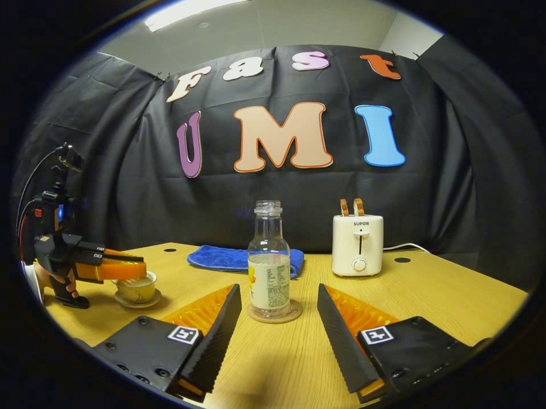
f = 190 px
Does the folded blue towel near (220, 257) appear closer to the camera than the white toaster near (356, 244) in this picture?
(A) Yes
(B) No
B
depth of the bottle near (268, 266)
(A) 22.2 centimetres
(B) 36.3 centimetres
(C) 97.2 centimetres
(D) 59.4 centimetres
A
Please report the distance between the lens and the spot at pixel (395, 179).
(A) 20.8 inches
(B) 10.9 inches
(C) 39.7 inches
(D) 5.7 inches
A
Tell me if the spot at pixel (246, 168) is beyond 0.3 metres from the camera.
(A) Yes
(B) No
A
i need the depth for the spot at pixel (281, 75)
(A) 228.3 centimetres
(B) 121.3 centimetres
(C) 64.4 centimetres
C
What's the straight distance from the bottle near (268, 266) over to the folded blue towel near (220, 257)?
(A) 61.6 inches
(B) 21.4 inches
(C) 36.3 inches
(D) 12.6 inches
D
